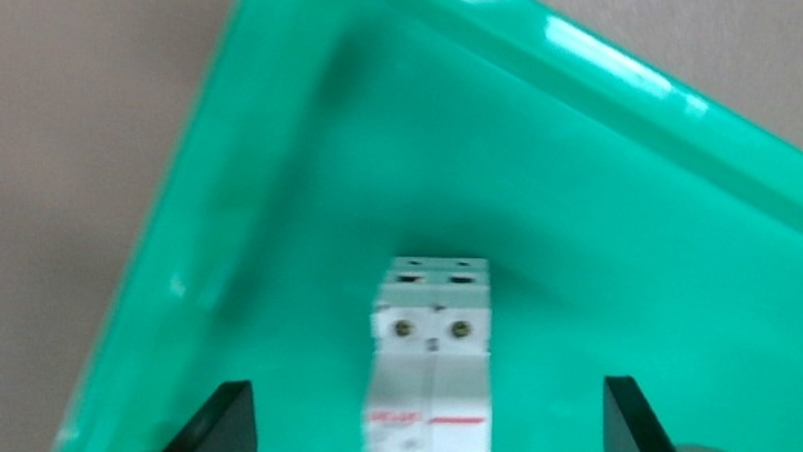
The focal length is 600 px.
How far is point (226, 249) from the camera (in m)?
0.220
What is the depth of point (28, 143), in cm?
21.5
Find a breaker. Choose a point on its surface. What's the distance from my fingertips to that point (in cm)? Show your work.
Where the fingertips would meet: at (429, 389), depth: about 16.4 cm
Breaker: at (429, 415), depth: about 16.5 cm
Ahead = object depth - fingertip depth = 16.5 - 16.4 = 0.1 cm
Right of the fingertips: about 0.0 cm
Down from the fingertips: about 0.8 cm
Straight-line distance = sqrt(ahead^2 + right^2 + down^2) = sqrt(0.1^2 + 0.0^2 + 0.8^2) = 0.8 cm
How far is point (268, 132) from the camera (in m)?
0.206
